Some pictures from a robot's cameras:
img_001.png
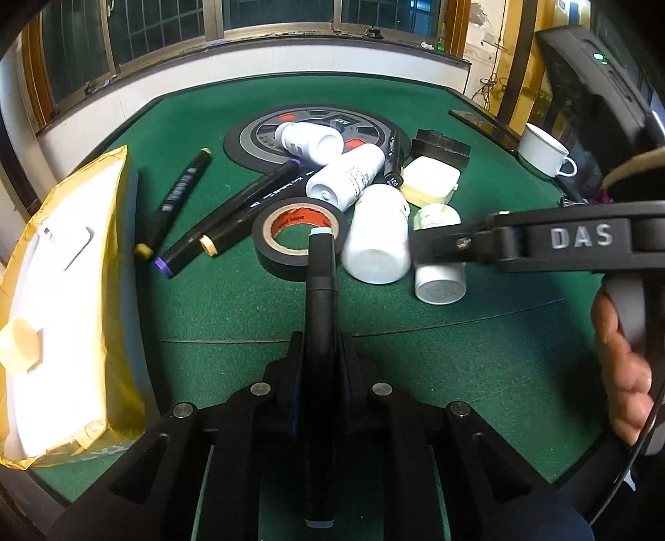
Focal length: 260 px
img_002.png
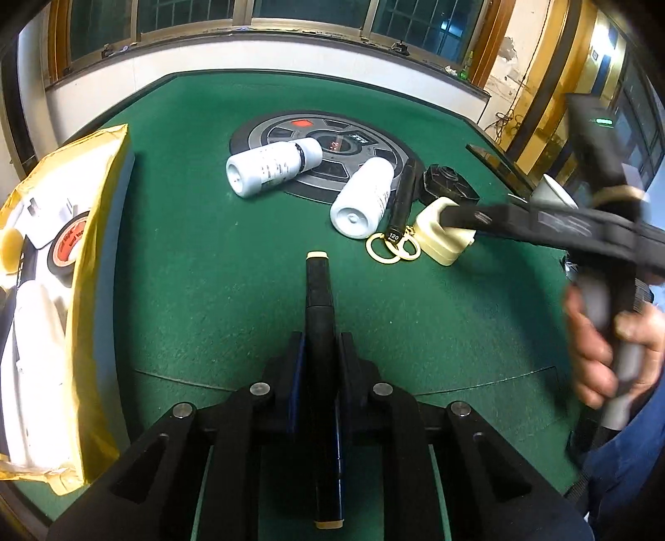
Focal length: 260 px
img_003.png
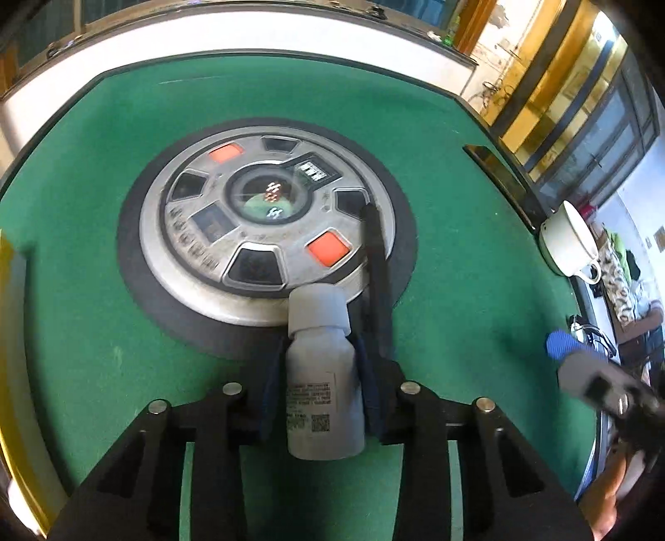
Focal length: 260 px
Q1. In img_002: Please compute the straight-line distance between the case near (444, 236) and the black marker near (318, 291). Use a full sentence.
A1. From the case near (444, 236) to the black marker near (318, 291) it is 10.4 cm.

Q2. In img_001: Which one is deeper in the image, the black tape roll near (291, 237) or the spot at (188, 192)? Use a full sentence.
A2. Of the spot at (188, 192) and the black tape roll near (291, 237), the more remote from the camera is the spot at (188, 192).

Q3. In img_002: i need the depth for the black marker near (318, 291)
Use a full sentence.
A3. From the lens, the black marker near (318, 291) is about 13.3 cm away.

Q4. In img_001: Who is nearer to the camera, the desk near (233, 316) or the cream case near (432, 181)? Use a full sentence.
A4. The nearer to the camera, of the desk near (233, 316) and the cream case near (432, 181), is the desk.

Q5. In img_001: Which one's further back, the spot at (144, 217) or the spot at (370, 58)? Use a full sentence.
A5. Of the pair the spot at (144, 217) and the spot at (370, 58), the one farther out is the spot at (370, 58).

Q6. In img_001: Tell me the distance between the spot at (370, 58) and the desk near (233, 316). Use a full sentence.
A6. The actual distance between the spot at (370, 58) and the desk near (233, 316) is close to 136.0 cm.

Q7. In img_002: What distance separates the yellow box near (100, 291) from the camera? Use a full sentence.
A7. The distance from the camera to the yellow box near (100, 291) comes out to 9.1 cm.

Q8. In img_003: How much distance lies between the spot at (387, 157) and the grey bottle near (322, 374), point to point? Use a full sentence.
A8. The distance from the spot at (387, 157) to the grey bottle near (322, 374) is 21.3 cm.

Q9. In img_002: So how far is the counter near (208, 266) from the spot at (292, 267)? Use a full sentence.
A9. The counter near (208, 266) and the spot at (292, 267) are 5.1 cm apart.

